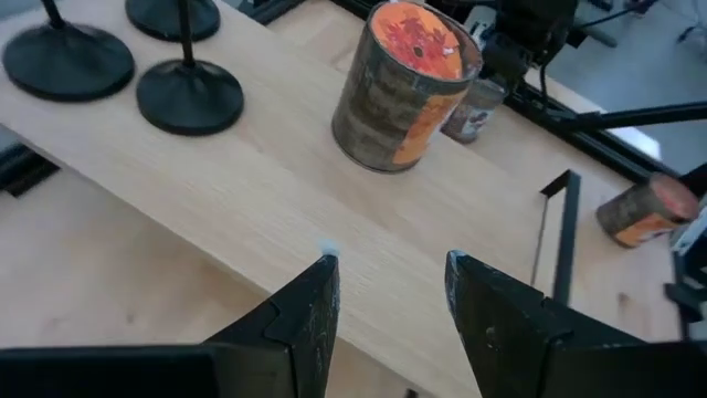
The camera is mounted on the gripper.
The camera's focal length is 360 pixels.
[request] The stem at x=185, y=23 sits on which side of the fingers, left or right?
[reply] left
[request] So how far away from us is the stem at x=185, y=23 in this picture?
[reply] 200 mm
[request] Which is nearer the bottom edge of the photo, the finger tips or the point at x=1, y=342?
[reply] the point at x=1, y=342
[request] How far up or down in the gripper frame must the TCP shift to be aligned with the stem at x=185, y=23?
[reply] up: 82 mm
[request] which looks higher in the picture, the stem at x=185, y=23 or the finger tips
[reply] the stem at x=185, y=23
